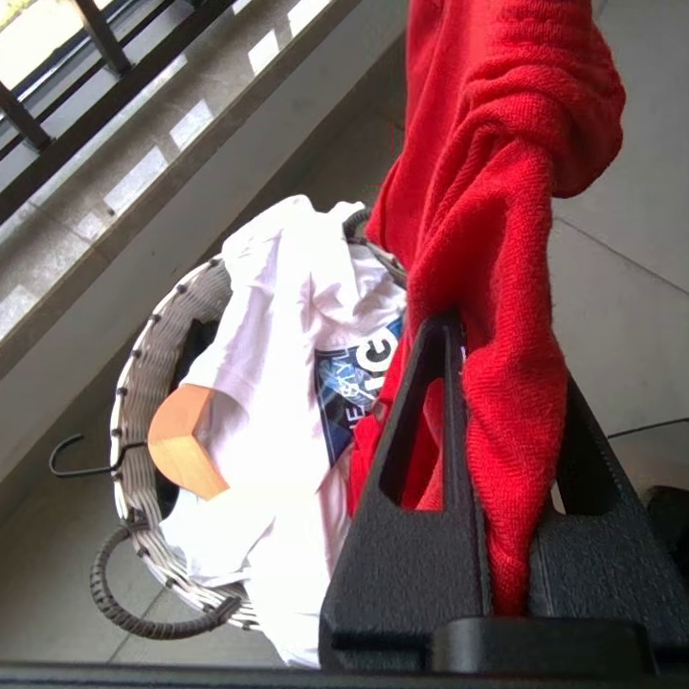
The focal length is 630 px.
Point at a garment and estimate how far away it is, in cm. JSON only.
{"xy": [294, 362], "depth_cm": 61.1}
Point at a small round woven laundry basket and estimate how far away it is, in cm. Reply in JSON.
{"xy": [196, 302], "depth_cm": 65.5}
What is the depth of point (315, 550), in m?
0.555
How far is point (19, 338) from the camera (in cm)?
68.5
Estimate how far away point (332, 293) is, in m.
0.626
